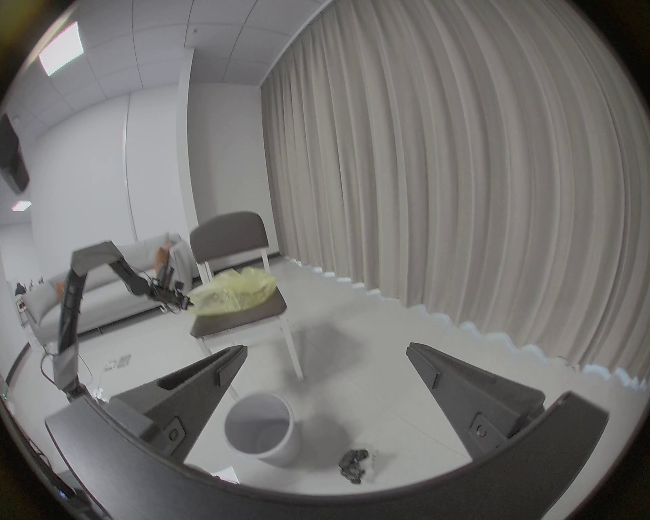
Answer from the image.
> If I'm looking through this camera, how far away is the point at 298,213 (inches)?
82.5
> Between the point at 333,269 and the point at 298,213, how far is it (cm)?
81.6
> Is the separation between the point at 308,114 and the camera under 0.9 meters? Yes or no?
No.
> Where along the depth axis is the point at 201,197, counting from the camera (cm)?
204.2
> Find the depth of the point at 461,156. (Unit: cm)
68.6
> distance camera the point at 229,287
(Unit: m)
0.644
